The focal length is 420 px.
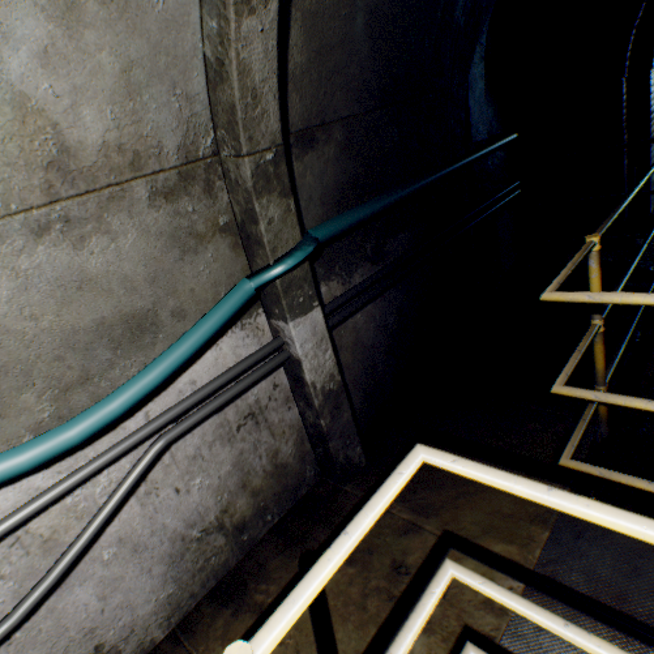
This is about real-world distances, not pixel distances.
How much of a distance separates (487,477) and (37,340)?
68.5 inches

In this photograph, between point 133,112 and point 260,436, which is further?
point 260,436

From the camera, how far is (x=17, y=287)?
157 cm

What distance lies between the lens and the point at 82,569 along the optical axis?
1906 mm

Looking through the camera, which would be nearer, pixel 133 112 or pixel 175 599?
pixel 133 112

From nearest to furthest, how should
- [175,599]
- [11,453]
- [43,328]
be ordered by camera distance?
[11,453]
[43,328]
[175,599]

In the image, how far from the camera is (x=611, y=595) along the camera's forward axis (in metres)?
1.96

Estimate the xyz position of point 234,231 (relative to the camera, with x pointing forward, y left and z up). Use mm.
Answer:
(2287, 524, 533)

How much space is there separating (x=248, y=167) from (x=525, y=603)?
2001mm

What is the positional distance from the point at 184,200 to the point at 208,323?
0.62m

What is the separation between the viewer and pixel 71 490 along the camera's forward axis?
1.76 metres

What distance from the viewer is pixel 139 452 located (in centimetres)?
205

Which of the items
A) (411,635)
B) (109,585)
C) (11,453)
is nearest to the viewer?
(411,635)

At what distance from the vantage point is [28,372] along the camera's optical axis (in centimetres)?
165

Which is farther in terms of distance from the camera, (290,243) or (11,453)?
(290,243)

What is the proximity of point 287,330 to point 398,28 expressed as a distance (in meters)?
2.18

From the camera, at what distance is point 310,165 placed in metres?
2.62

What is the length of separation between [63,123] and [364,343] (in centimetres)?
237

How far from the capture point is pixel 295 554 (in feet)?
8.26

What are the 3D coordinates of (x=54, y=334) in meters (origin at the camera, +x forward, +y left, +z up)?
(1.70, 1.17, -0.03)

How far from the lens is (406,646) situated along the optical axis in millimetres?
1275

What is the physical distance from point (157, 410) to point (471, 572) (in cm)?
155

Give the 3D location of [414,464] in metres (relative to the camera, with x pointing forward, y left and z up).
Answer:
(1.23, -0.25, -0.39)
